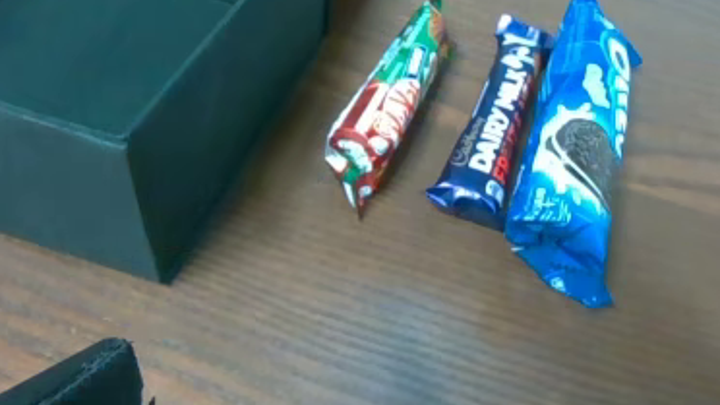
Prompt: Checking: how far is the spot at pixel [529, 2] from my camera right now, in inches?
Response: 16.0 inches.

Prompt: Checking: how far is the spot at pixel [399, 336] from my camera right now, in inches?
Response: 9.8 inches.

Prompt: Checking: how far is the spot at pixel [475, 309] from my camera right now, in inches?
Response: 10.2 inches.

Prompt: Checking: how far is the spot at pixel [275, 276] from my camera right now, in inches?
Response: 10.3 inches.

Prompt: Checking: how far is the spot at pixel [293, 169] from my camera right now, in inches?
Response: 11.7 inches.

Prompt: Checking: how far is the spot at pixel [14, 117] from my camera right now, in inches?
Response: 8.1 inches.

